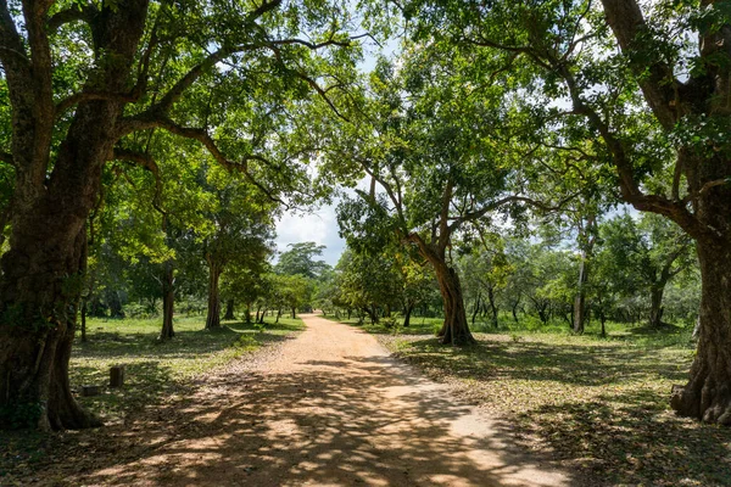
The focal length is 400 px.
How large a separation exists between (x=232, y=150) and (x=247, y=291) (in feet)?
61.6

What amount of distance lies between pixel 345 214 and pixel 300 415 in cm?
893

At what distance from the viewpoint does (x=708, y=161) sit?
6254 millimetres

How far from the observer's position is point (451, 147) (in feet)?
49.9

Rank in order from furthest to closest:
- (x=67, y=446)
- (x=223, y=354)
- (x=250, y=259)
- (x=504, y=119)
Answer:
1. (x=250, y=259)
2. (x=223, y=354)
3. (x=504, y=119)
4. (x=67, y=446)

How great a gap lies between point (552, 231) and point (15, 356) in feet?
89.2

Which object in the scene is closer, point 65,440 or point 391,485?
point 391,485

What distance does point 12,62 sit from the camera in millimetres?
5945

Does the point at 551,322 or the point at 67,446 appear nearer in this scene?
the point at 67,446

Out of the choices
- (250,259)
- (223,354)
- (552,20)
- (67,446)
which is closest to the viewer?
(67,446)

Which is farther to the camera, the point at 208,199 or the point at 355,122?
the point at 208,199

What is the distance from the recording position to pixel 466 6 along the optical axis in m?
8.02

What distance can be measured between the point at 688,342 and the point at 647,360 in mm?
6041

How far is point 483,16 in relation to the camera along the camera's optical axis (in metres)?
8.42

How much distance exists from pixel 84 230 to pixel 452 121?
8.92 meters

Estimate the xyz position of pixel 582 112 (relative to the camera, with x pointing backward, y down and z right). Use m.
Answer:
(-7.29, -2.37, 3.93)

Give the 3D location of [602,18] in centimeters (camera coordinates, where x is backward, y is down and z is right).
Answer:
(-862, -480, 506)

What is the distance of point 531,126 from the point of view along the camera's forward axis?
8156 millimetres

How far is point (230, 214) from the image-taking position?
82.6 feet

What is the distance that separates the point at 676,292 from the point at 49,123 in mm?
66680

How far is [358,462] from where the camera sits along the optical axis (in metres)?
4.83

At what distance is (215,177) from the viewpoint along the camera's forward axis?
1378 cm

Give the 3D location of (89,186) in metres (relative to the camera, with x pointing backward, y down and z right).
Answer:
(-6.48, -0.91, -4.43)
